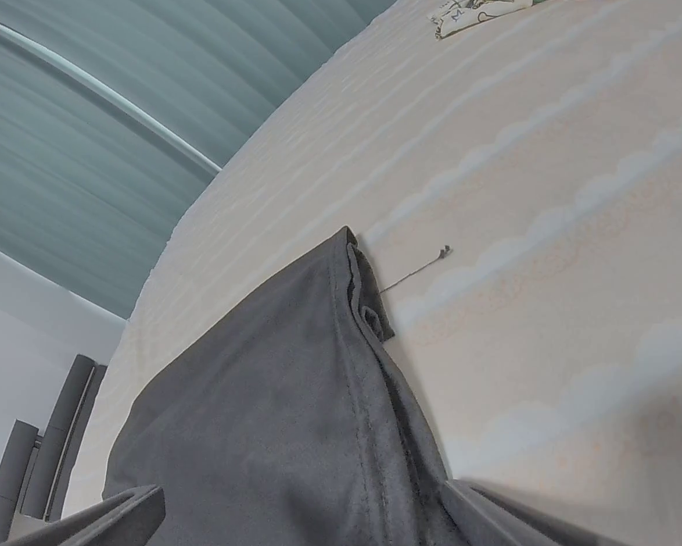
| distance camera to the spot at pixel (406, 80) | 36.0 cm |
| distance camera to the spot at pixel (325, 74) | 88.3 cm |
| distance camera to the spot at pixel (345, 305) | 14.3 cm |
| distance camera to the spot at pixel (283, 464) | 10.7 cm |
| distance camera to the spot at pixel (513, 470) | 7.9 cm |
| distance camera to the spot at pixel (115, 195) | 154.1 cm |
